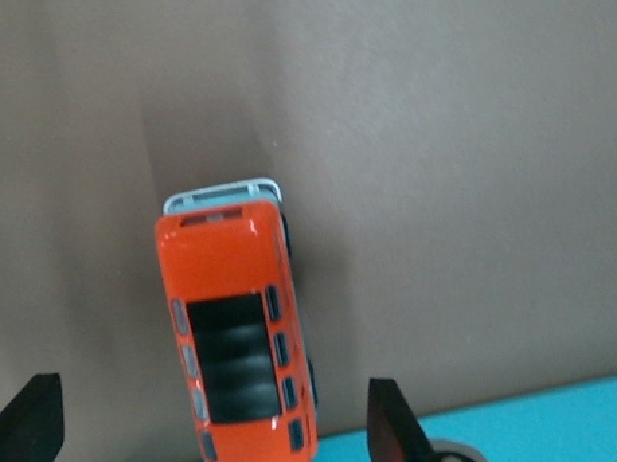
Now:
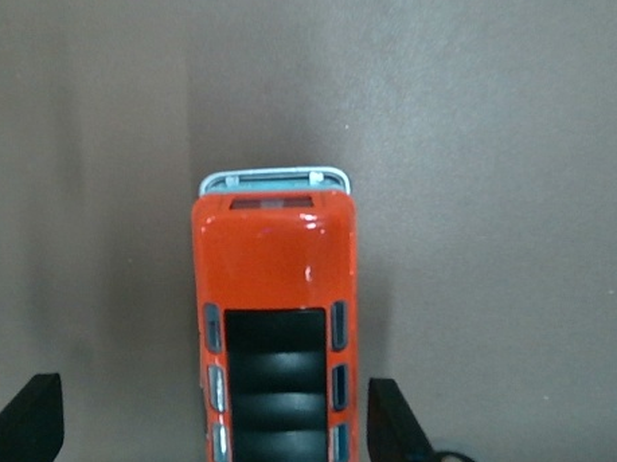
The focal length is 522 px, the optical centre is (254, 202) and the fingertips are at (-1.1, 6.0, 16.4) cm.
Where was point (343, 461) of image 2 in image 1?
[293, 404]
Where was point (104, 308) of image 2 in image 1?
[104, 312]
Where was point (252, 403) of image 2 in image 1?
[218, 369]
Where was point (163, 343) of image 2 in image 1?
[154, 334]
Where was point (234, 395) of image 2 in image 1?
[203, 365]
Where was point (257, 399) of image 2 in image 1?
[221, 366]
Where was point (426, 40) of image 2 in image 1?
[328, 67]
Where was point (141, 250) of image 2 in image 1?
[127, 263]
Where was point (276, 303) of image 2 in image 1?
[223, 292]
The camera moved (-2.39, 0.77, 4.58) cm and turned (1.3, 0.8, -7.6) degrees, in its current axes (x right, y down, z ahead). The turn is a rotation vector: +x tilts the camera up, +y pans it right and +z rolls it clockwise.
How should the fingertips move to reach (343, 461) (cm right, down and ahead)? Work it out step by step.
In image 1: (293, 404)
Lens distortion: small
Corrected for the turn = (293, 404) rotated by (-1.3, -0.8, 7.6) degrees = (258, 421)
Parallax in x = 258 − 343 = -85 px
Pixels from centre = 258 − 254 = 4 px
Depth = (focal length × move right − pixels from centre × move ahead) / parallax = (522 × (-2.39) − 4 × 4.58) / (-85) = (-1247.58 − 18.32) / (-85) = -1265.9 / (-85) = 14.9 cm
Right of the camera = (x − centre x) × depth / focal length = (343 − 254) × 14.9 / 522 = 2.5 cm
Down from the camera = (y − centre y) × depth / focal length = (461 − 202) × 14.9 / 522 = 7.4 cm
From the fingertips = (right, down, depth) − fingertips = (2.5, 7.4, 14.9) − (-1.1, 6.0, 16.4) = (3.6, 1.4, -1.5) cm
Between the fingers? maybe
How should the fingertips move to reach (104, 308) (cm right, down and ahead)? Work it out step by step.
In image 1: (104, 312)
Lens distortion: small
Corrected for the turn = (104, 312) rotated by (-1.3, -0.8, 7.6) degrees = (81, 303)
Parallax in x = 81 − 104 = -23 px
Pixels from centre = 81 − 254 = -173 px
Depth = (focal length × move right − pixels from centre × move ahead) / parallax = (522 × (-2.39) − (-173) × 4.58) / (-23) = (-1247.58 − (-792.34)) / (-23) = -455.24 / (-23) = 19.8 cm
Right of the camera = (x − centre x) × depth / focal length = (104 − 254) × 19.8 / 522 = -5.7 cm
Down from the camera = (y − centre y) × depth / focal length = (308 − 202) × 19.8 / 522 = 4.0 cm
From the fingertips = (right, down, depth) − fingertips = (-5.7, 4.0, 19.8) − (-1.1, 6.0, 16.4) = (-4.6, -2.0, 3.4) cm
Between the fingers? no
